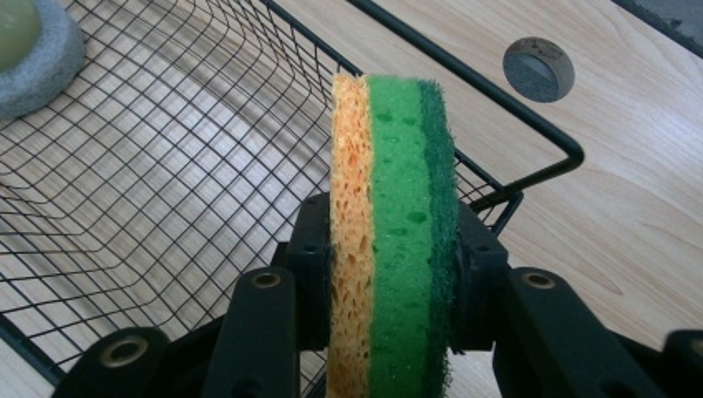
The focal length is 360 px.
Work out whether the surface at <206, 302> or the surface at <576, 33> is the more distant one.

The surface at <576, 33>.

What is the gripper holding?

It is holding a sponge with orange-yellow and green layers.

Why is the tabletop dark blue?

It's pale wood-coloured, not dark blue.

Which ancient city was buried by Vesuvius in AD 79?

Pompeii was buried by the eruption of Vesuvius in AD 79.

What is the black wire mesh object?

It is a wire basket.

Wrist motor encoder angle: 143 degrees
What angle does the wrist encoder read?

The wrist encoder reads 143 degrees.

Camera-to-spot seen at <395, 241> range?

About 0.074 metres.

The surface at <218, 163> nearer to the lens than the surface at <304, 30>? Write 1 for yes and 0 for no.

0

